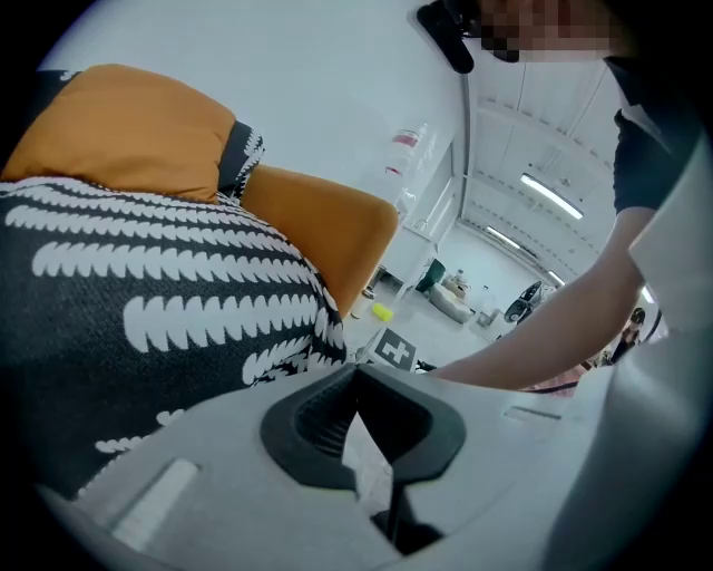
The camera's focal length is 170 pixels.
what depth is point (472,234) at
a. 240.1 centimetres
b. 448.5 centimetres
b.

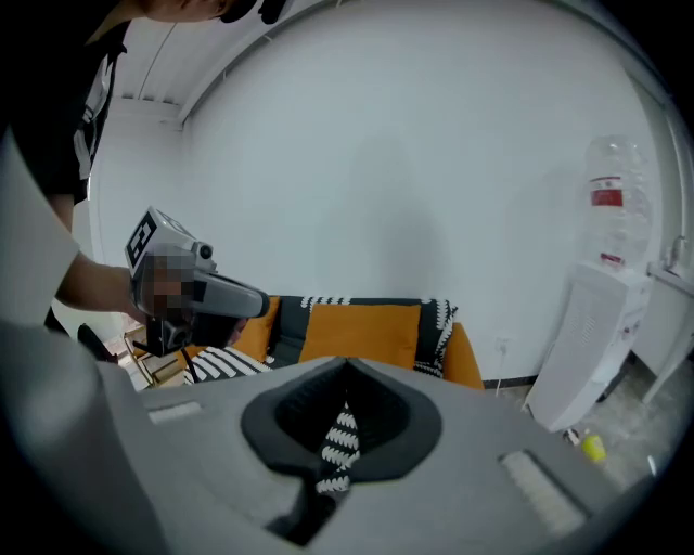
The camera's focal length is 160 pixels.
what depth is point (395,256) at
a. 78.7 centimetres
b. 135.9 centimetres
a.

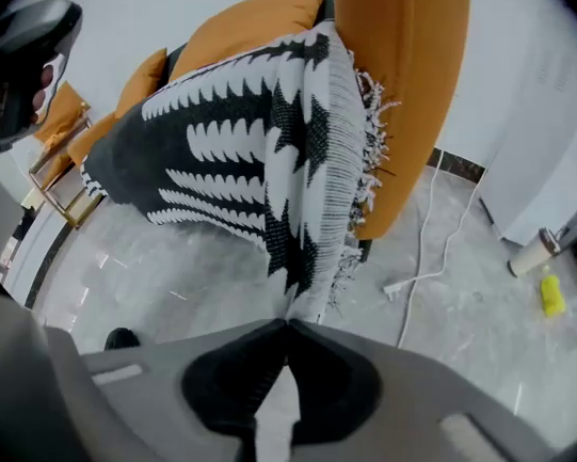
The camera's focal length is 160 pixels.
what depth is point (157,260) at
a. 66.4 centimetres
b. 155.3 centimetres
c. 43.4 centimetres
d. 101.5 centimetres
c.

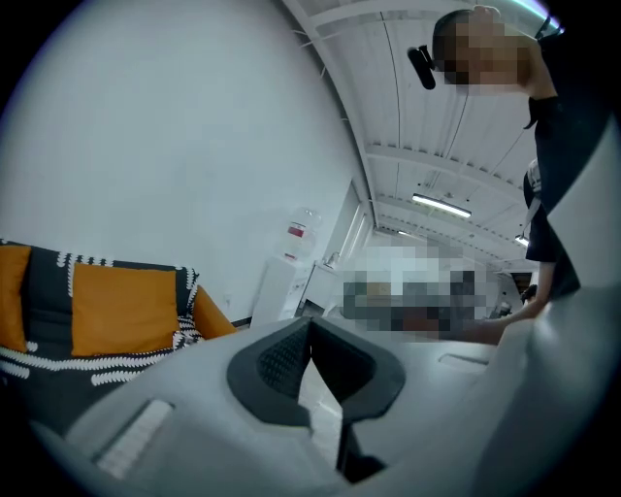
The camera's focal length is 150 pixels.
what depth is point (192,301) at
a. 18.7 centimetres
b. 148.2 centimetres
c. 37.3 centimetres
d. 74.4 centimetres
d.

